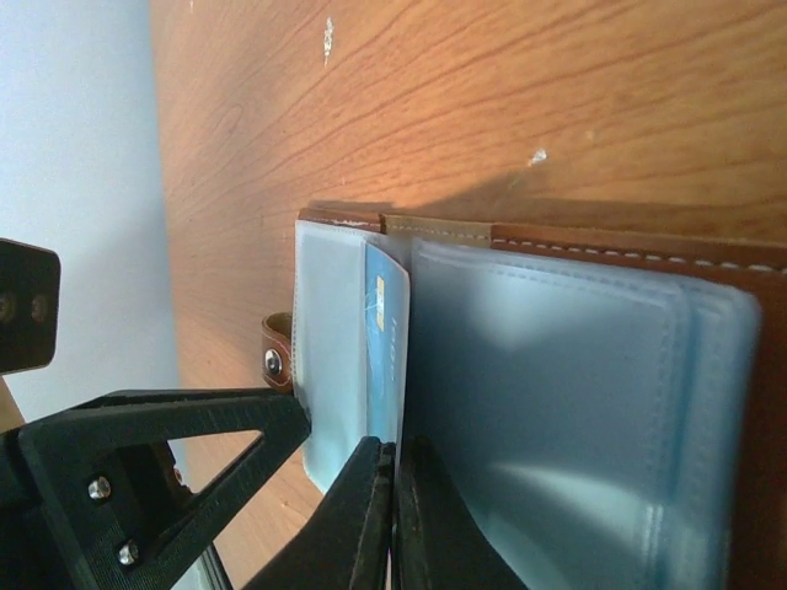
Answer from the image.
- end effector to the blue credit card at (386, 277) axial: 3.1 cm
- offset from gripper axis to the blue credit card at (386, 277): 0.3 cm left; 2.4 cm up
